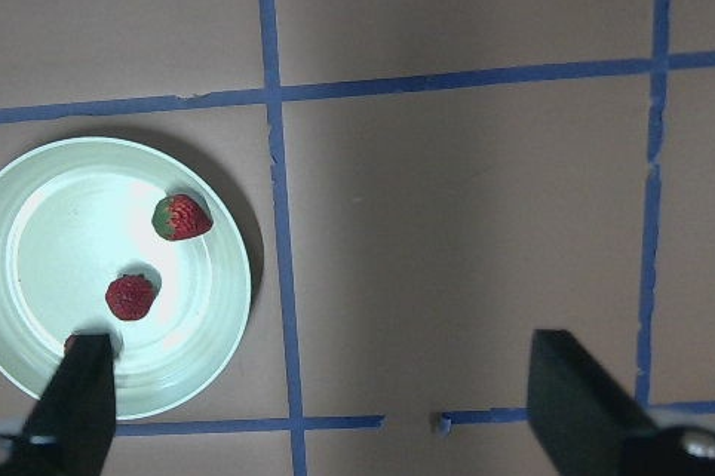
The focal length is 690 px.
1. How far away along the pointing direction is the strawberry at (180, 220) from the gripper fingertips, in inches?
10.9 inches
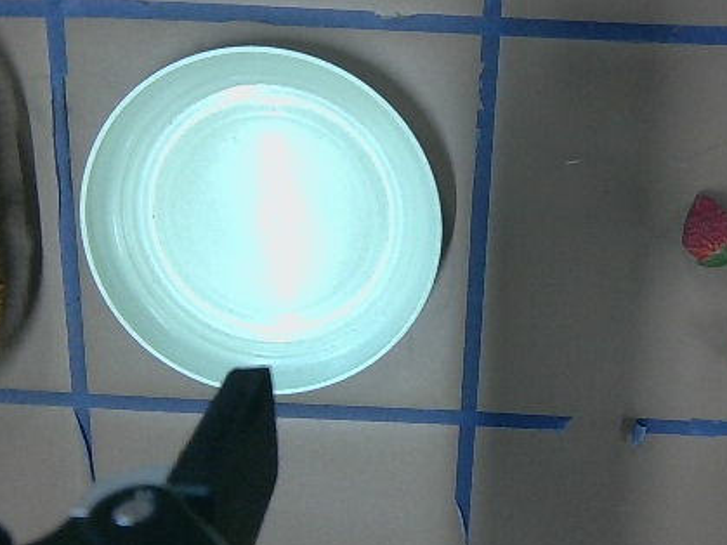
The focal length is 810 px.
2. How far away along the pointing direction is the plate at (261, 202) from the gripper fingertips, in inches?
11.7 inches
